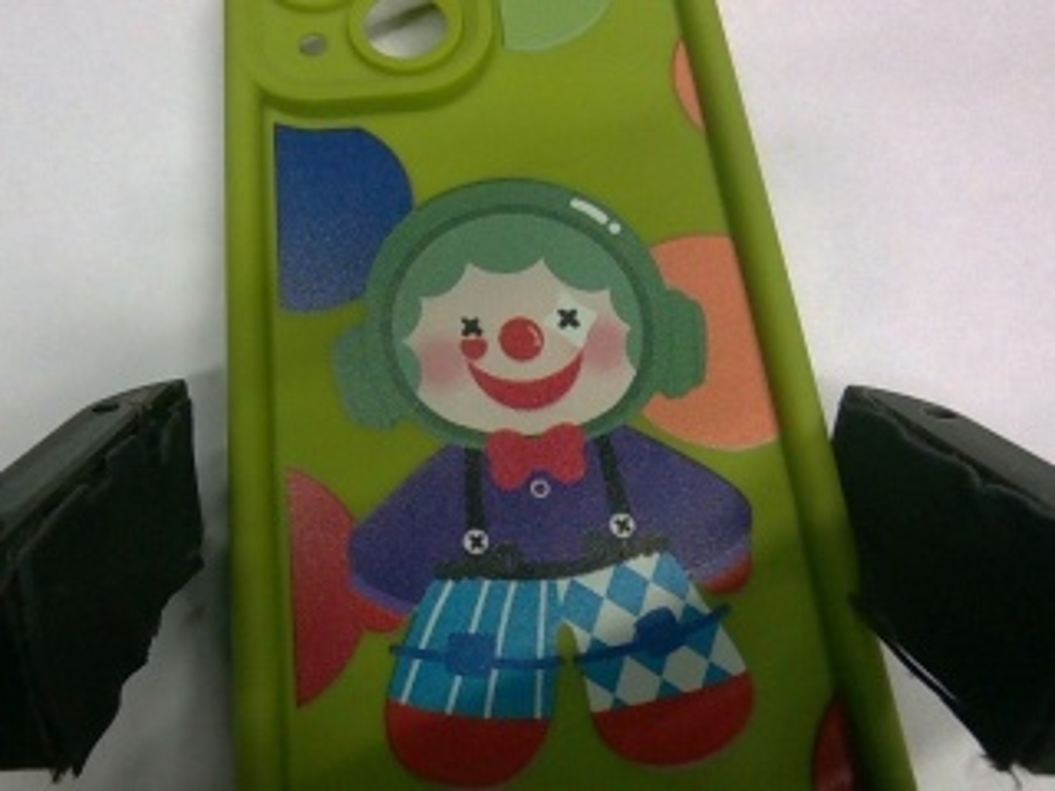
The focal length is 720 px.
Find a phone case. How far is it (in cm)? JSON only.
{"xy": [545, 552], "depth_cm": 8.8}
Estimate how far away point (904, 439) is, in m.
0.071
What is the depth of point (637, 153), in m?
0.102
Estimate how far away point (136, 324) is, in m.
0.107
